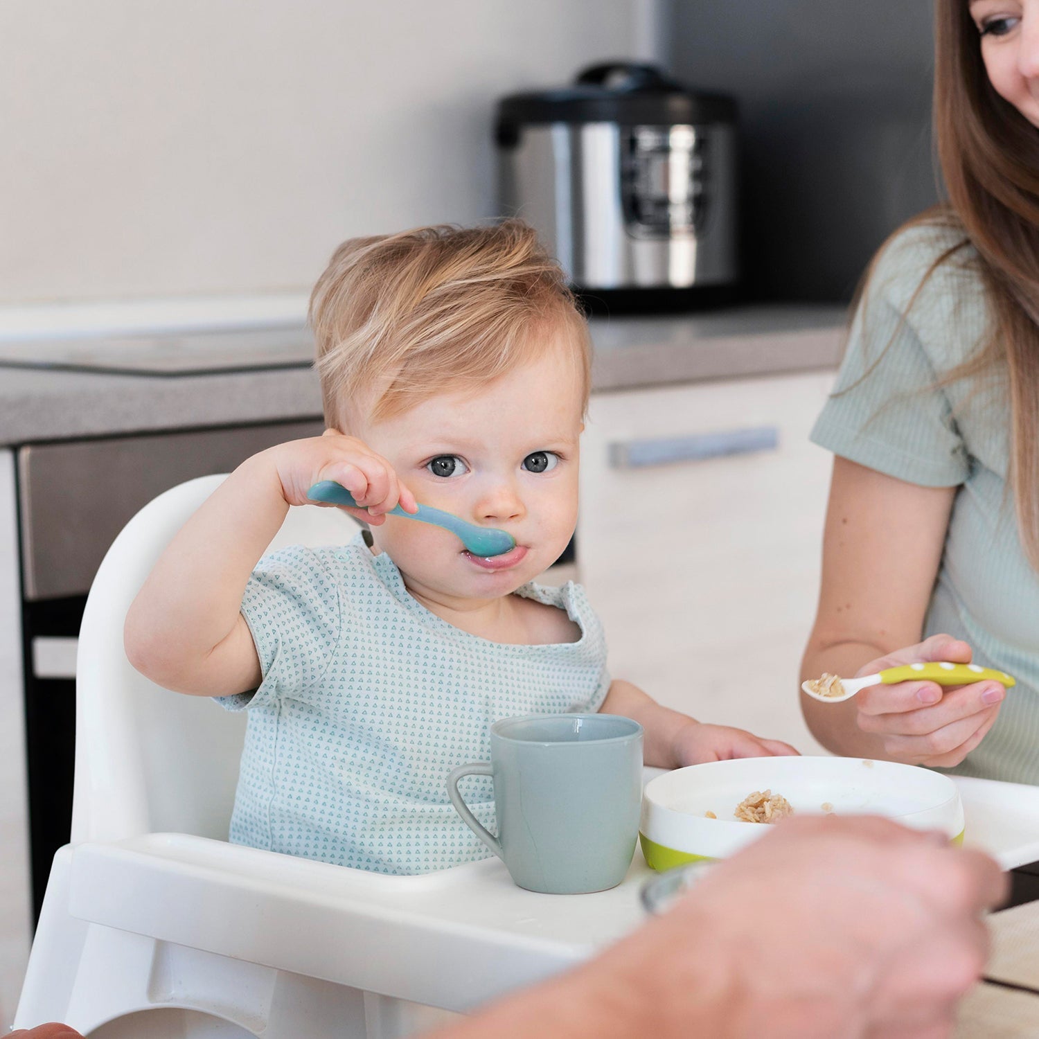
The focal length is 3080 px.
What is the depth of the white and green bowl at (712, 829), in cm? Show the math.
Endpoints: (640, 821), (959, 790)
Real size ≈ 13.1 cm
Size in the image = √((959 − 640)² + (821 − 790)²) = 321 px
Depth = focal length × real size ÷ size in the image = 3080 × 13.1 ÷ 321 = 125.7 cm
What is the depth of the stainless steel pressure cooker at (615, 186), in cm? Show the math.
Endpoints: (618, 61), (618, 311)
Real size ≈ 22.1 cm
Size in the image = 311 − 61 = 250 px
Depth = focal length × real size ÷ size in the image = 3080 × 22.1 ÷ 250 = 272.3 cm
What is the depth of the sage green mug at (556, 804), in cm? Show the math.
Endpoints: (447, 793), (641, 793)
Real size ≈ 7.6 cm
Size in the image = 641 − 447 = 194 px
Depth = focal length × real size ÷ size in the image = 3080 × 7.6 ÷ 194 = 120.7 cm
